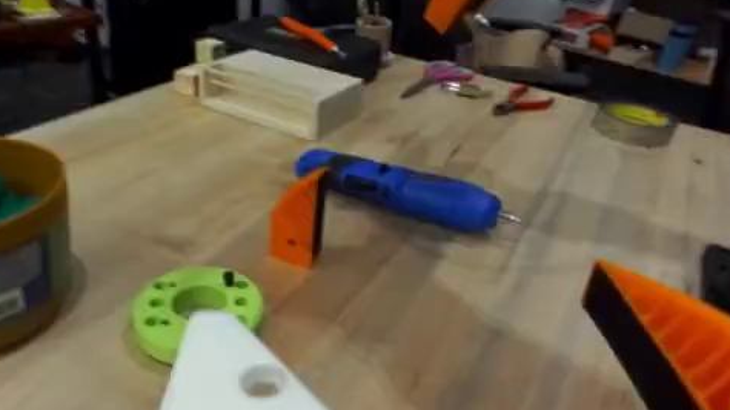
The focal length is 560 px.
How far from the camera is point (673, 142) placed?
0.813 m

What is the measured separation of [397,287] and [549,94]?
60.3cm

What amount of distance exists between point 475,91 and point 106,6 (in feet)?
6.826

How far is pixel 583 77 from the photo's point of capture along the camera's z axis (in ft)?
4.279

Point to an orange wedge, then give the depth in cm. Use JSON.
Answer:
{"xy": [300, 218], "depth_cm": 44.1}

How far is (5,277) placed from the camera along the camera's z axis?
31.5cm

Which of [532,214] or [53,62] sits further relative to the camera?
[53,62]

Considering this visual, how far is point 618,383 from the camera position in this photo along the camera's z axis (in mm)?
391

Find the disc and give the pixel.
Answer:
(194, 303)

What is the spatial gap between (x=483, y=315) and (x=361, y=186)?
17.8cm

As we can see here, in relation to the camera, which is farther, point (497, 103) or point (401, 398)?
point (497, 103)

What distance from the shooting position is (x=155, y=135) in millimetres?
646

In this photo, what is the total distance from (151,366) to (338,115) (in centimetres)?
43.6

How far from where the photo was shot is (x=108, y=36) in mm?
2462

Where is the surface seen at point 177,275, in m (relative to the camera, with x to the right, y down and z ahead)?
(-0.138, 0.052, 0.400)

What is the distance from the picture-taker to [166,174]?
57.3cm

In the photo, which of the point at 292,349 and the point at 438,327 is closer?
the point at 292,349

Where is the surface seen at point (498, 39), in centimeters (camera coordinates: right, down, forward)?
(34.2, -42.6, 149.4)

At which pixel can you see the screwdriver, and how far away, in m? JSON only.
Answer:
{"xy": [401, 194], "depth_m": 0.531}

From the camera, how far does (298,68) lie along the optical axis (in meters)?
0.752
